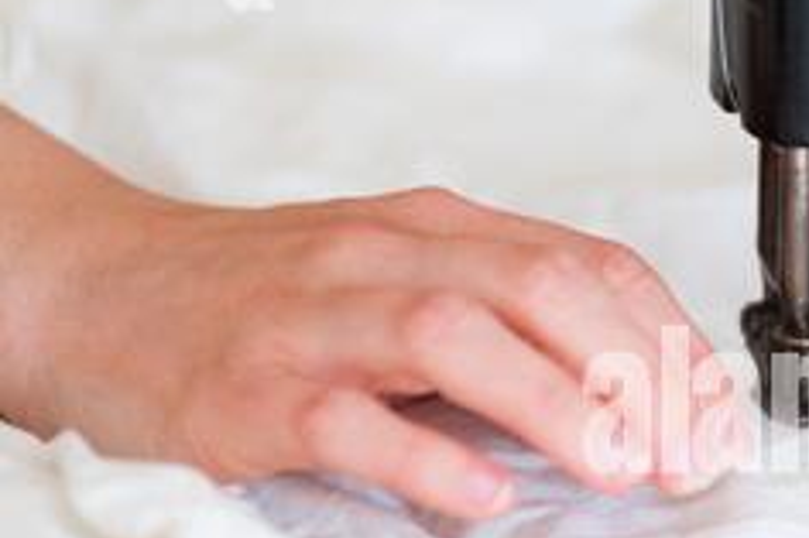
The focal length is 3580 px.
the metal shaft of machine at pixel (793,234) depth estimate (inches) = 30.7
